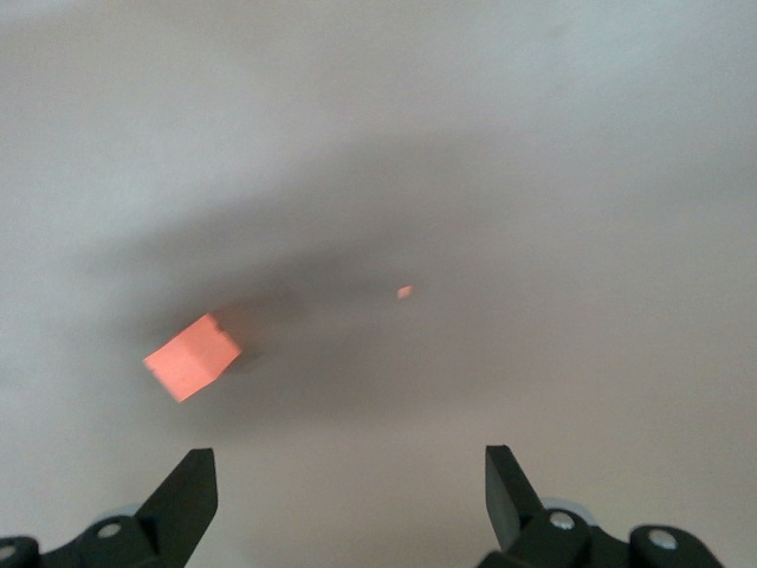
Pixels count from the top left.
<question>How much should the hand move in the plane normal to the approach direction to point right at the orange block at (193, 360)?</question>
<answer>0.181m left, 0.053m down.</answer>
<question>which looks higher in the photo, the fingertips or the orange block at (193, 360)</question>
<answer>The orange block at (193, 360).</answer>
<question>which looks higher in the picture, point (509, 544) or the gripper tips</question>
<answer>The gripper tips.</answer>
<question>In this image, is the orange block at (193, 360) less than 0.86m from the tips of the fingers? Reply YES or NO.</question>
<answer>YES.</answer>
